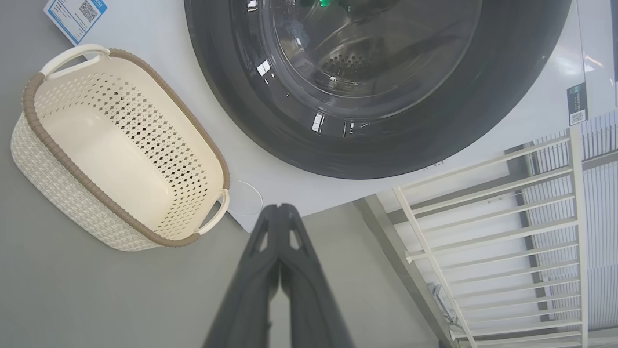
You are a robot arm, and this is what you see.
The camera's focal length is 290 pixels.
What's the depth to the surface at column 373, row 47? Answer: Estimated at 0.427 m.
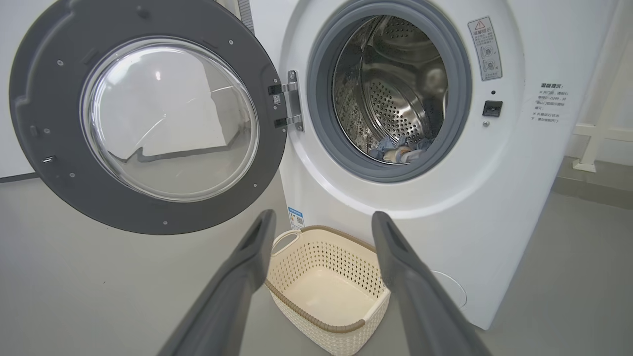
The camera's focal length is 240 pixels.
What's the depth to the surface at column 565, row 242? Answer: Estimated at 0.670 m.
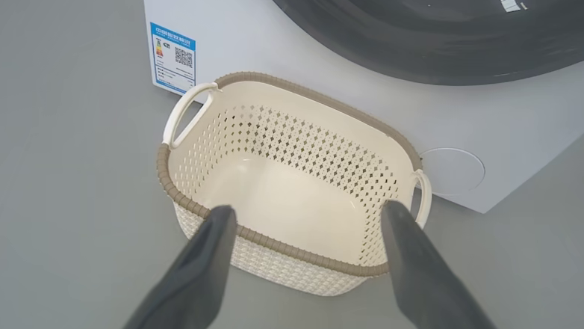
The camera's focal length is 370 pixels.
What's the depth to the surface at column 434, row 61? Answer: Estimated at 0.356 m.
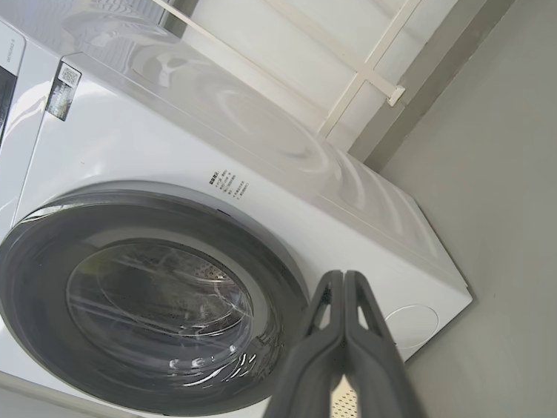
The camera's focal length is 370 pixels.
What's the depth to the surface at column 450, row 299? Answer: Estimated at 0.553 m.
